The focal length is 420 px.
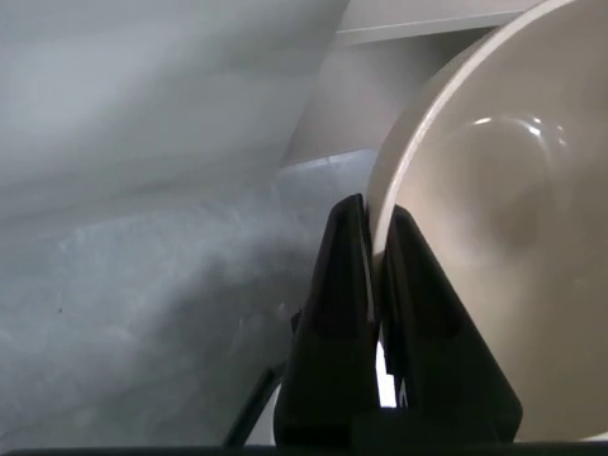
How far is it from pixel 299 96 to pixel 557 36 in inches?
8.55

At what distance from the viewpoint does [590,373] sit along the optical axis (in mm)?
146

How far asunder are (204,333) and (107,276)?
158 mm

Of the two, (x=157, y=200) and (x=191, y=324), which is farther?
(x=191, y=324)

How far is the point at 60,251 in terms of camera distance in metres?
0.597

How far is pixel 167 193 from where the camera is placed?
475 mm

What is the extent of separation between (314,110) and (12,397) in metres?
0.548

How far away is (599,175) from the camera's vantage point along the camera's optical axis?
0.160 m

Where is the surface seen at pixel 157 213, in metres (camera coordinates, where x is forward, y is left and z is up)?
(0.632, 0.215, 0.021)

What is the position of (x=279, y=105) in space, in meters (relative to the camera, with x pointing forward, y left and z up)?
(0.327, 0.019, 0.095)

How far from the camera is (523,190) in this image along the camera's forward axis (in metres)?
0.168

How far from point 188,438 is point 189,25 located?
1.903 feet

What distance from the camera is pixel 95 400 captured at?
0.585 metres

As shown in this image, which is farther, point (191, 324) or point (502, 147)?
point (191, 324)

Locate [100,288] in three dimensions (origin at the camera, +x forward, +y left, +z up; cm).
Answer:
(60.2, 28.4, -8.5)

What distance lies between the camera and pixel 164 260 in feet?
2.047

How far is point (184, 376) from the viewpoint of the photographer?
24.11 inches

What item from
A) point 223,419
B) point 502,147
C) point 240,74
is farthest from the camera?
point 223,419

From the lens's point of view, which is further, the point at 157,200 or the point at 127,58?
the point at 157,200

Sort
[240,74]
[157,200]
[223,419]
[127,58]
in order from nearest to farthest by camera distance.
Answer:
1. [127,58]
2. [240,74]
3. [157,200]
4. [223,419]

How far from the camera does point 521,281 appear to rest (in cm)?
17.0

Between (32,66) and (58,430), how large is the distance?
0.545 metres

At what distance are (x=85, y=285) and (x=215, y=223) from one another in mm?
196
